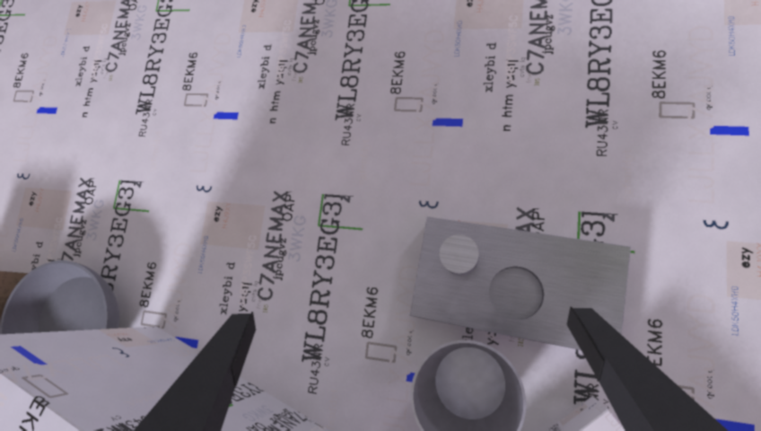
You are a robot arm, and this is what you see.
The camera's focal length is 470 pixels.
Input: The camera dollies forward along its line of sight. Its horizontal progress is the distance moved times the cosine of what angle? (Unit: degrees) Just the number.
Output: 74
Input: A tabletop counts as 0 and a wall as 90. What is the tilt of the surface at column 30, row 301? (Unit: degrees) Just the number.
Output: 64
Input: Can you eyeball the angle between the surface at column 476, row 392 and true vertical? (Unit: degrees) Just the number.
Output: 90
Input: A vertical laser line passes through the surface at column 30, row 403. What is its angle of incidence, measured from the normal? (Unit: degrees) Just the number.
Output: 0
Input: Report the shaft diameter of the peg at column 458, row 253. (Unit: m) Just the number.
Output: 0.03
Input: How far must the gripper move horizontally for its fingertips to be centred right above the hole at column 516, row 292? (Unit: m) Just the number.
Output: 0.05
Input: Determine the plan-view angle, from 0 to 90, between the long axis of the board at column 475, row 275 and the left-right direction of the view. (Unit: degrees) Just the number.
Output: 11
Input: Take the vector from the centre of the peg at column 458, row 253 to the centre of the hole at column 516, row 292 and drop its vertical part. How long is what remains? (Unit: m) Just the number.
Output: 0.05
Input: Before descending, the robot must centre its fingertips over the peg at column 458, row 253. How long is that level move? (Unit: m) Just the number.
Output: 0.04
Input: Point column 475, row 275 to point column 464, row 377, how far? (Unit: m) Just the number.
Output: 0.08
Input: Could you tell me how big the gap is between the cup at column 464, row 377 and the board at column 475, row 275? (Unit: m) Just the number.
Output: 0.01
